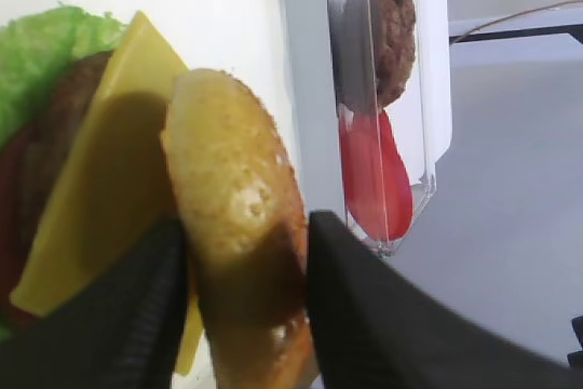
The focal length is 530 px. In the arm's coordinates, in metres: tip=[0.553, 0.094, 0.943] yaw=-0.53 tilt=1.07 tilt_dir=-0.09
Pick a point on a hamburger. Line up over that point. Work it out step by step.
Hamburger: at (37, 166)
Where the gripper would land: (245, 269)
Error right in the image ≈ -0.023 m
Error up in the image ≈ 0.024 m
Image right, in the arm's axes = (cos(yaw), sin(yaw)) = (cos(-0.53), sin(-0.53)) = (0.863, -0.506)
Image up, in the arm's axes = (-sin(yaw), cos(yaw)) = (0.506, 0.863)
Move = error right · image right + error up · image up = -0.023 · (0.863, -0.506) + 0.024 · (0.506, 0.863) = (-0.008, 0.032) m
Target = tip + move = (0.553, 0.094) + (-0.008, 0.032) = (0.545, 0.126) m
Length of the move = √((-0.008)² + 0.032²) = 0.033 m
Lined up before the move (within 0.02 m)? 0.033 ≥ 0.02, so no
